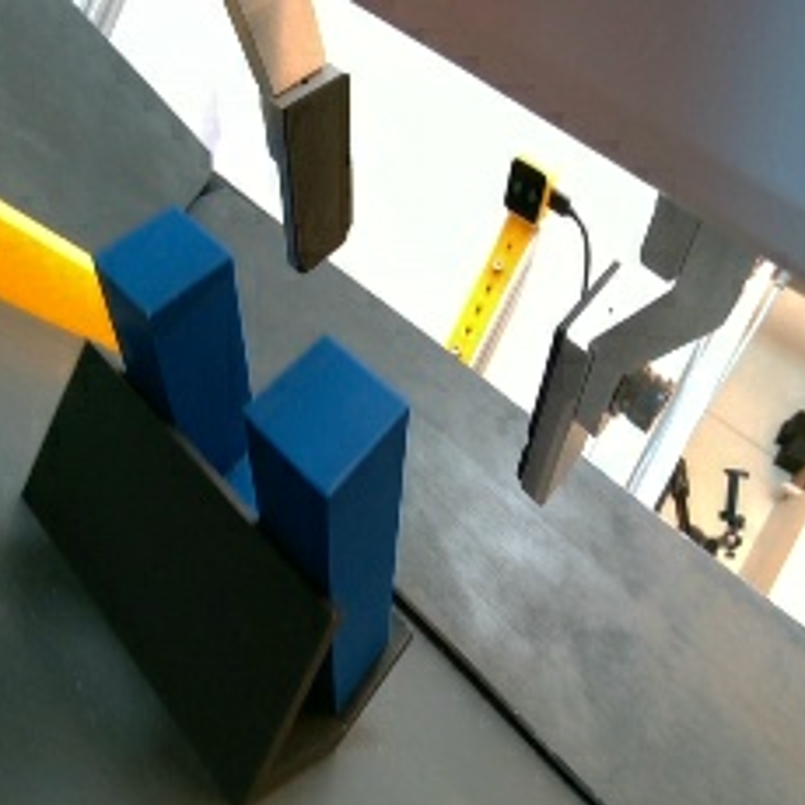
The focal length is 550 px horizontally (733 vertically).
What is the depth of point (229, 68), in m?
0.743
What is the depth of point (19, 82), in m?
0.432
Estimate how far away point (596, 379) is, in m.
0.102
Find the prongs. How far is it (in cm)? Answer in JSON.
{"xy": [334, 491], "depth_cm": 12.6}
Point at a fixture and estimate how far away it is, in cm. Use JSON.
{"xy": [141, 596], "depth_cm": 16.8}
